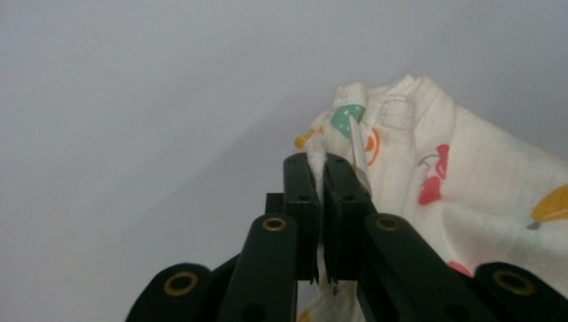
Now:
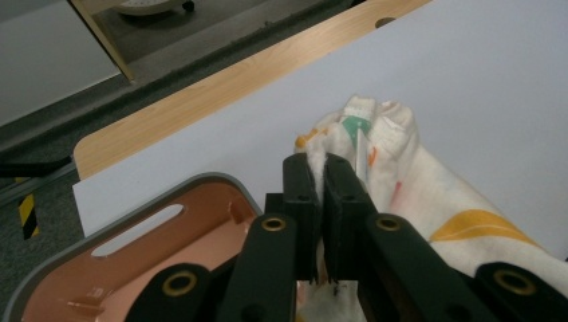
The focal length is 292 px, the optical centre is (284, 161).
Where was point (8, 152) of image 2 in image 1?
out of view
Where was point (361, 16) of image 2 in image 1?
out of view
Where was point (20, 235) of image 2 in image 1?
out of view
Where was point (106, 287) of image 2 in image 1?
out of view
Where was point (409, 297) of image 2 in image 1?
on the gripper
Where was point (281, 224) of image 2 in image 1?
on the gripper
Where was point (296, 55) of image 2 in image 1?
out of view
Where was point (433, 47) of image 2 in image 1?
out of view
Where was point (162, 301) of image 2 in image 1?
on the gripper
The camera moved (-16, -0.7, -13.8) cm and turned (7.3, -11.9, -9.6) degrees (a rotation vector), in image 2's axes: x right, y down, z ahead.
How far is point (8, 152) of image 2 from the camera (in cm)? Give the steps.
Match in image 1: out of view, so can't triangulate
Estimated depth ≈ 116.9 cm
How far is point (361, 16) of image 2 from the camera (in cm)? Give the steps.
Match in image 1: out of view, so can't triangulate
Estimated depth ≈ 53.0 cm
